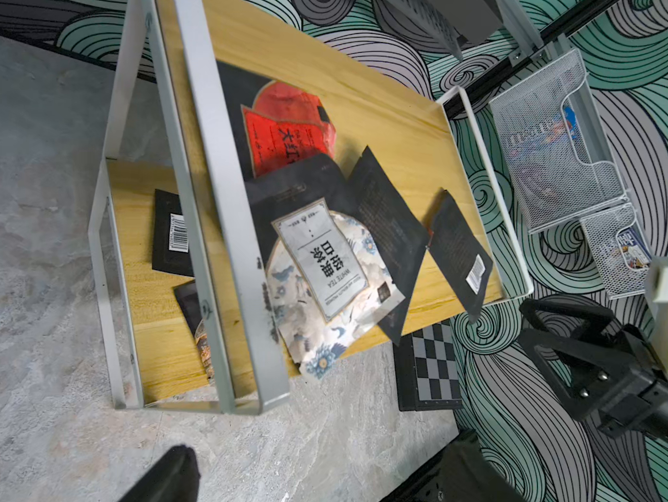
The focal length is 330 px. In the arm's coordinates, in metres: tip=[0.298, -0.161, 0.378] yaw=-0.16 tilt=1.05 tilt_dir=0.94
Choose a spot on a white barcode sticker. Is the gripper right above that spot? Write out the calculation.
White barcode sticker: at (173, 235)
Spot straight below the gripper: (115, 439)
Gap right in the image: about -0.014 m (measured in the arm's xy plane; from this camera angle, the point appears right of the landing spot)
Gap up in the image: about 0.161 m
Image right, in the arm's axes = (cos(yaw), sin(yaw)) = (cos(-0.16), sin(-0.16)) = (0.987, -0.159)
Image up, in the arm's axes = (-sin(yaw), cos(yaw)) = (0.159, 0.987)
Move = gap right * image right + gap up * image up = -0.014 * (0.987, -0.159) + 0.161 * (0.159, 0.987) = (0.012, 0.161) m
Goal = tip + move = (0.298, -0.161) + (0.012, 0.161) = (0.310, 0.000) m
Length of the move = sqrt(0.012^2 + 0.161^2) = 0.161 m
Lined up (within 0.02 m)? 0.161 >= 0.02, so no
